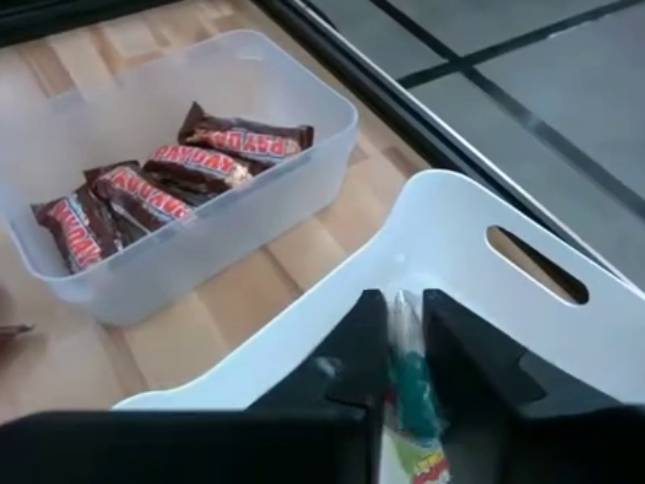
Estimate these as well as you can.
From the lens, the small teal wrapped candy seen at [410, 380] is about 0.091 m away.
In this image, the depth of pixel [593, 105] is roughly 1.739 m.
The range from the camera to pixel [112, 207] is 0.301 m.
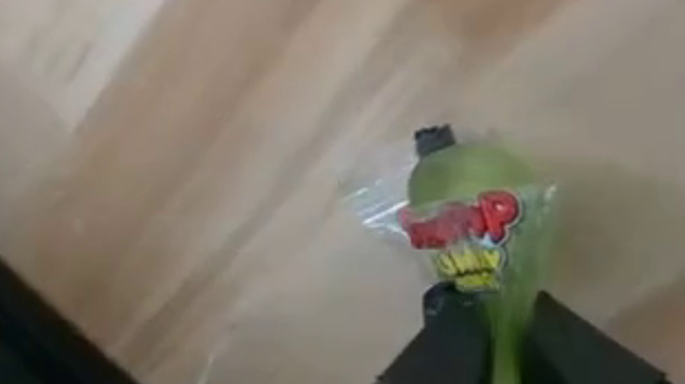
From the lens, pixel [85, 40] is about 0.132 m away.
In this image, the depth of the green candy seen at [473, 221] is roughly 0.105 m.
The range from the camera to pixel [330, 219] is 0.129 m.
